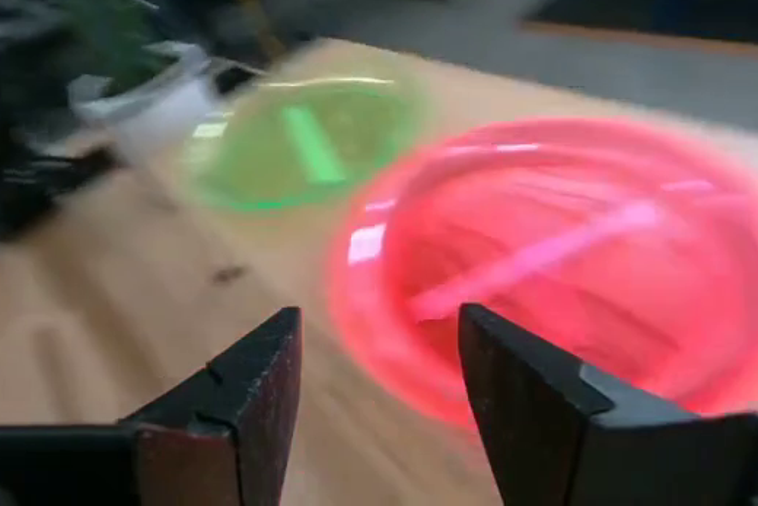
**Question:** Is the pink plate seen at (x=561, y=258) at a distance of less than 20 cm from the tips of the gripper fingers? (Y/N)
**Answer:** Y

**Question:** How far is it, along the gripper's heading, from the fingertips to the green plate seen at (x=301, y=139)? Answer in a sentence.
**Answer:** The gripper's remaining advance to be level with the green plate seen at (x=301, y=139) is 21.5 cm.

**Question:** Looking at the image, is the green plate seen at (x=301, y=139) situated on the gripper's left or right? Answer in a sentence.
**Answer:** With respect to the fingers, the green plate seen at (x=301, y=139) is located on the left.

